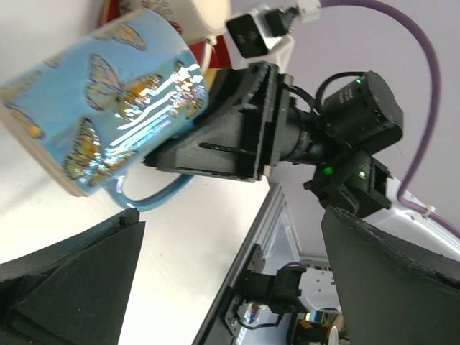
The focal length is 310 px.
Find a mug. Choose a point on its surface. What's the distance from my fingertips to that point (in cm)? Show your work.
Where the fingertips would meet: at (236, 213), depth: about 14.9 cm
Mug: at (111, 97), depth: about 17.6 cm
Ahead = object depth - fingertip depth = 17.6 - 14.9 = 2.7 cm
Right of the fingertips: about -7.1 cm
Down from the fingertips: about -6.2 cm
Straight-line distance = sqrt(ahead^2 + right^2 + down^2) = sqrt(2.7^2 + (-7.1)^2 + (-6.2)^2) = 9.8 cm
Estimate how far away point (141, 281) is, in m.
0.423
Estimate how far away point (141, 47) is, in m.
0.184
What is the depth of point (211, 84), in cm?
29.2
